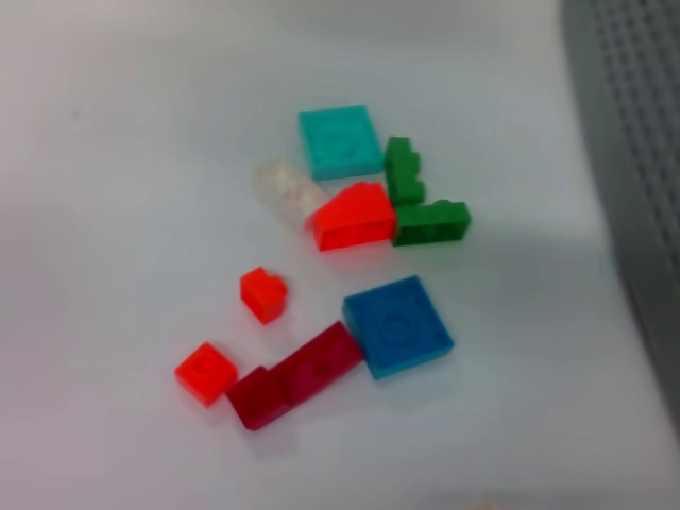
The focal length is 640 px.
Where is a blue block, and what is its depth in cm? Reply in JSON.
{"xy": [397, 324], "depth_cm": 23.9}
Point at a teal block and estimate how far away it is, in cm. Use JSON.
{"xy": [340, 140], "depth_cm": 28.1}
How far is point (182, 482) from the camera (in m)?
0.21
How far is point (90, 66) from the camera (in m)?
0.30
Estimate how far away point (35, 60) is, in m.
0.30
